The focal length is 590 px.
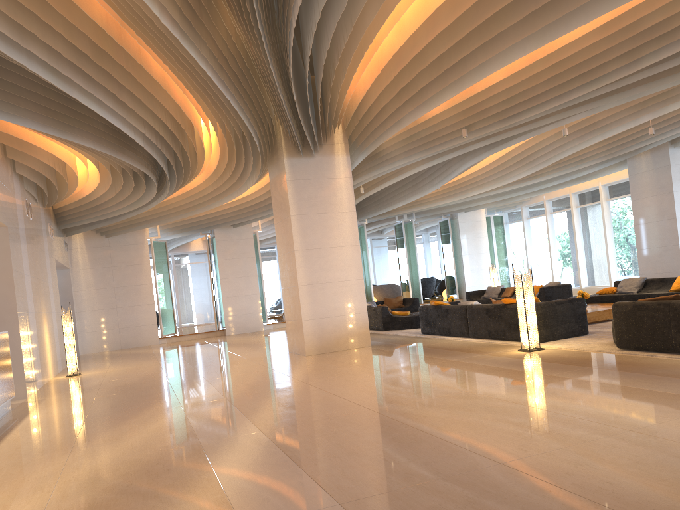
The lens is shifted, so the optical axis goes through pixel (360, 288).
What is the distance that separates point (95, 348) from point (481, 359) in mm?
14389

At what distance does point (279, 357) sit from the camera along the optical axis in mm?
10680

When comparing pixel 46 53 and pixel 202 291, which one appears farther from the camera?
pixel 202 291

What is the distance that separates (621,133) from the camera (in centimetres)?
1309

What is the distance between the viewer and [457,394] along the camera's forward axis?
218 inches

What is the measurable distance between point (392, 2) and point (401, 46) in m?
1.43

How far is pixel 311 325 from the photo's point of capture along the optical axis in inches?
412

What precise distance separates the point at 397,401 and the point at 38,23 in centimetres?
475

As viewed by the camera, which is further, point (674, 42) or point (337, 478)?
point (674, 42)

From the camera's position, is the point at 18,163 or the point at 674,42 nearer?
the point at 674,42

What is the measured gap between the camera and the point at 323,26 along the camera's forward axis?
637cm

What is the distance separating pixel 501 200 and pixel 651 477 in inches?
741

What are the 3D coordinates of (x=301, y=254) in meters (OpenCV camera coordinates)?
(-1.04, -0.62, 10.45)

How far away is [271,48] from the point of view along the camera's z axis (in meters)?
6.15

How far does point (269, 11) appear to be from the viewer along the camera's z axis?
19.2 feet

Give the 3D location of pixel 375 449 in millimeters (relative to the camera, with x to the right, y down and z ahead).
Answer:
(103, 1093, 4000)

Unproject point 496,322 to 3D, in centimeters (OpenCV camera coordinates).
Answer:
(216, 53, 936)

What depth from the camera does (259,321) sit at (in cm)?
1976

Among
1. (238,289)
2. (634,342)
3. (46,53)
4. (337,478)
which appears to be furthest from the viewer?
(238,289)

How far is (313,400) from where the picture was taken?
6.10m

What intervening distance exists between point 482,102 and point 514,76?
930 millimetres

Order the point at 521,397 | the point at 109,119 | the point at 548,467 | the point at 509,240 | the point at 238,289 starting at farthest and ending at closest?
the point at 509,240, the point at 238,289, the point at 109,119, the point at 521,397, the point at 548,467

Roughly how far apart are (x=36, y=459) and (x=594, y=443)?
4.29 meters
